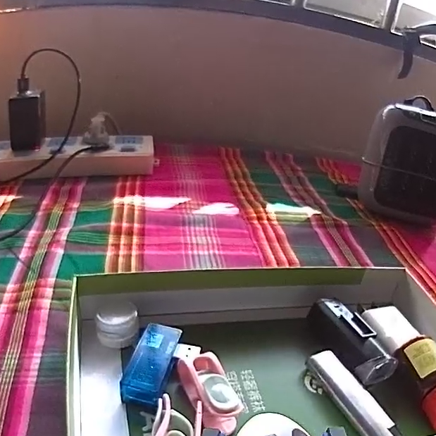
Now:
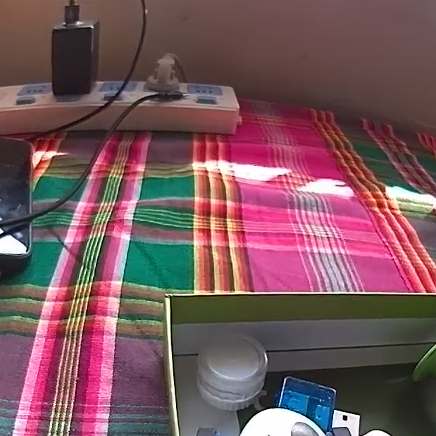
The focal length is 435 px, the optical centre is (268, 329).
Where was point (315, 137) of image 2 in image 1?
[218, 171]
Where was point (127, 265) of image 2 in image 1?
[59, 268]
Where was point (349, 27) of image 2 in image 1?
[251, 74]
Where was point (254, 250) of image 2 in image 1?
[149, 255]
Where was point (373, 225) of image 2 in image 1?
[249, 232]
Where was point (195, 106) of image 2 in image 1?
[119, 154]
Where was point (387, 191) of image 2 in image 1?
[268, 207]
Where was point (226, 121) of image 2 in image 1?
[144, 164]
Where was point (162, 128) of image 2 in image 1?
[94, 174]
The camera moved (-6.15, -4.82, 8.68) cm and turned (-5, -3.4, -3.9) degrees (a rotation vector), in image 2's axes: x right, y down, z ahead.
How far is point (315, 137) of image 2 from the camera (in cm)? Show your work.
In image 1: (218, 171)
Lens distortion: too large to triangulate
Estimated depth ~ 39.0 cm
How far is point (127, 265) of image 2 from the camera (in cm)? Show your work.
In image 1: (59, 268)
Lens distortion: too large to triangulate
Estimated depth ~ 21.3 cm
